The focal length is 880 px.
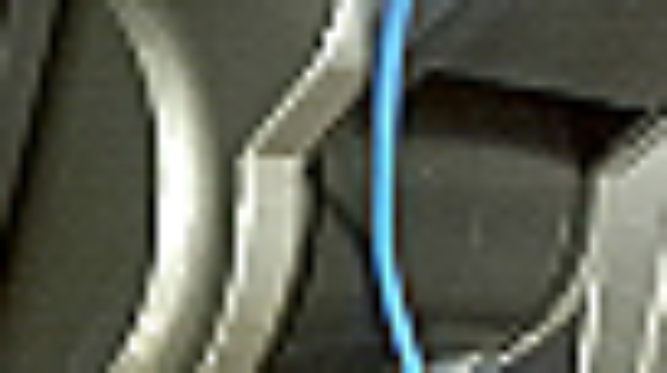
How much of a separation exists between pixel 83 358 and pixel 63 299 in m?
0.014

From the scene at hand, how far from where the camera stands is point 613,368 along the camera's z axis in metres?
1.601

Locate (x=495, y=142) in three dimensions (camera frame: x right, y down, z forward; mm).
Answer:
(40, -10, 243)

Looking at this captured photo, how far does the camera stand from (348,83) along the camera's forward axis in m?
0.163

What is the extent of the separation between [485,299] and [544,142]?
0.046 metres

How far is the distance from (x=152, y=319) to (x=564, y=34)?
0.339 feet

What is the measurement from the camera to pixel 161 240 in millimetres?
172

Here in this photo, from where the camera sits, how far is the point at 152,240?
0.569ft

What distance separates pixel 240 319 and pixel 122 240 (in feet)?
0.097

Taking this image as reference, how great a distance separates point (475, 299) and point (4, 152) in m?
0.135

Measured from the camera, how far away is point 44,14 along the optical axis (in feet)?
0.591

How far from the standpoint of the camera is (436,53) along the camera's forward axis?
0.173m

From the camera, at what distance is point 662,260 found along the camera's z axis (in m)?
1.403

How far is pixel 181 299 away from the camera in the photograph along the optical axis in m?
0.174

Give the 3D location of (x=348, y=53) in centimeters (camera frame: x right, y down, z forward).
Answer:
(0.2, -2.2, 16.0)

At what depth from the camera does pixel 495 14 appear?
173 millimetres

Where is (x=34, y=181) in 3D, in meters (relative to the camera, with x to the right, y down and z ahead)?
(-0.067, -0.002, 0.193)
